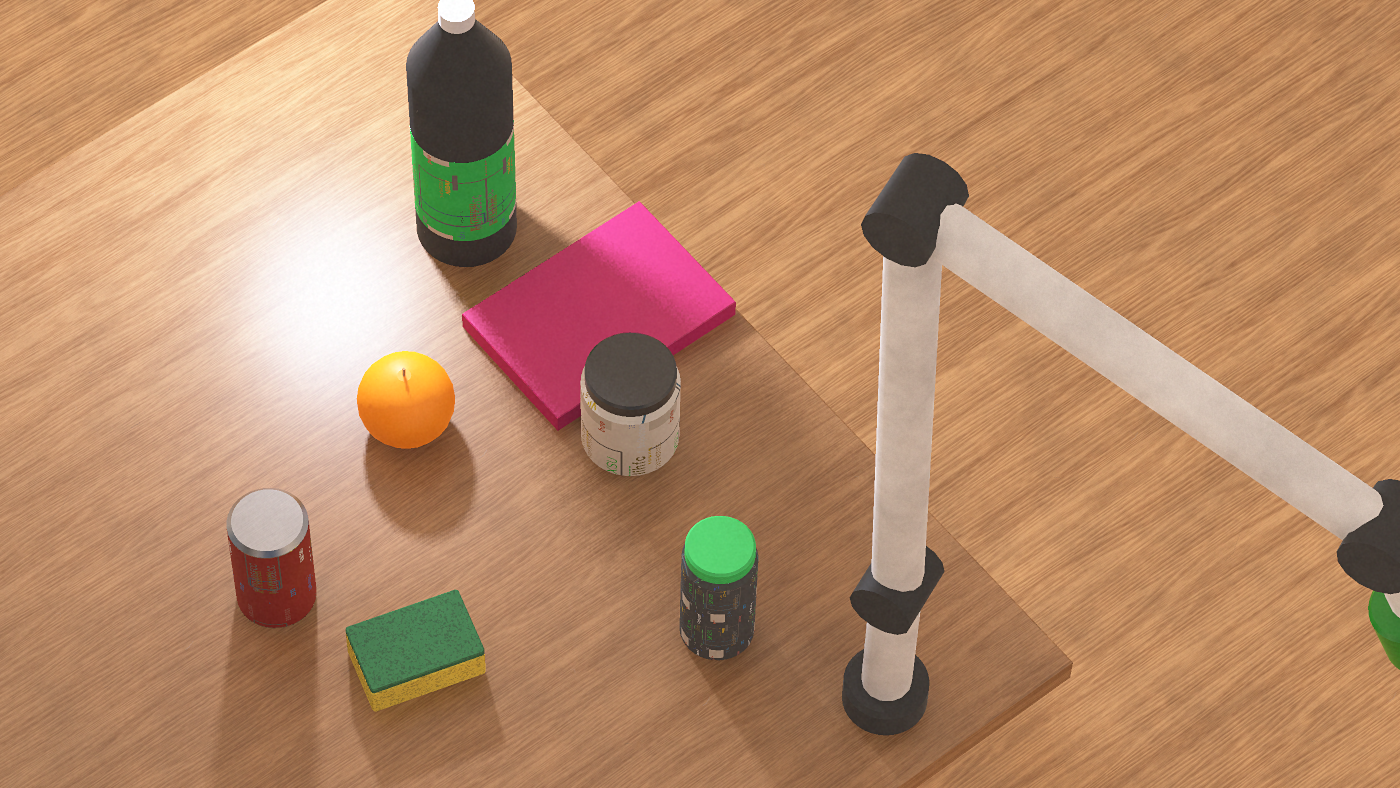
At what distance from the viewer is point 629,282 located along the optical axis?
12.288 ft

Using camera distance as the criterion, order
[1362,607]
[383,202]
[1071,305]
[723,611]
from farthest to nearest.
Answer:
1. [1362,607]
2. [383,202]
3. [723,611]
4. [1071,305]

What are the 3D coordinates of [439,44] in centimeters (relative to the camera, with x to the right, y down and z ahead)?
(-21.3, -28.6, 355.8)

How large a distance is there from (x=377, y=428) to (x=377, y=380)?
0.04 meters

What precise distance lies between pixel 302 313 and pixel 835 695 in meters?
0.59

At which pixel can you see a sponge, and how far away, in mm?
[415, 650], 3527 mm

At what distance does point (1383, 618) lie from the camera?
300.8 centimetres

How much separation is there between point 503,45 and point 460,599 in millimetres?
462

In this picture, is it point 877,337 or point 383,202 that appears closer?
point 383,202

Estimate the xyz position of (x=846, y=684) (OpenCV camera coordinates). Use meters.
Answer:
(0.119, 0.236, 3.522)

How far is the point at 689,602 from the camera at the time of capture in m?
3.51

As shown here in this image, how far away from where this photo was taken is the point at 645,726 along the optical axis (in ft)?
11.60

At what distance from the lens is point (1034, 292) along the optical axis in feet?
9.70

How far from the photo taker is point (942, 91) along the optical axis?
4.76 meters

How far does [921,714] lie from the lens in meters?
3.53

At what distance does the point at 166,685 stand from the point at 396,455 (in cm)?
28.6

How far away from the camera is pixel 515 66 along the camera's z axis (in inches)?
187.88

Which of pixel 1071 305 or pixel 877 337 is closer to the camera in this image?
pixel 1071 305
